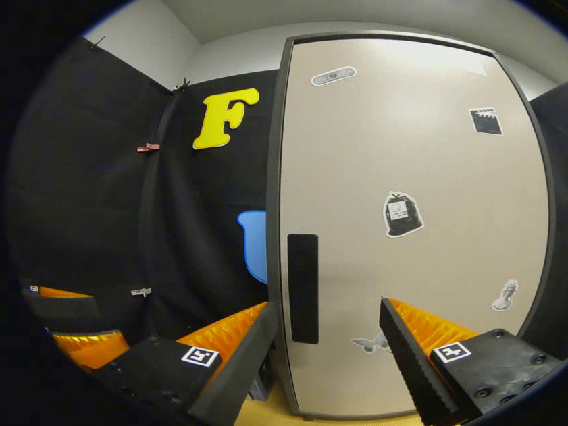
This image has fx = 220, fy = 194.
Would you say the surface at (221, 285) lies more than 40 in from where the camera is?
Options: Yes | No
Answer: No
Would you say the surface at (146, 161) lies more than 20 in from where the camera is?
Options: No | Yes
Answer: Yes
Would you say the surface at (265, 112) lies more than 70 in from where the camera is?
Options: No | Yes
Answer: No
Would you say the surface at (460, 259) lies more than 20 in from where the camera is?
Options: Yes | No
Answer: No
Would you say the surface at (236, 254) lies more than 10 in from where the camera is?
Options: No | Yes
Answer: Yes
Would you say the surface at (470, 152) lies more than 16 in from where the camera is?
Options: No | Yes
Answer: No
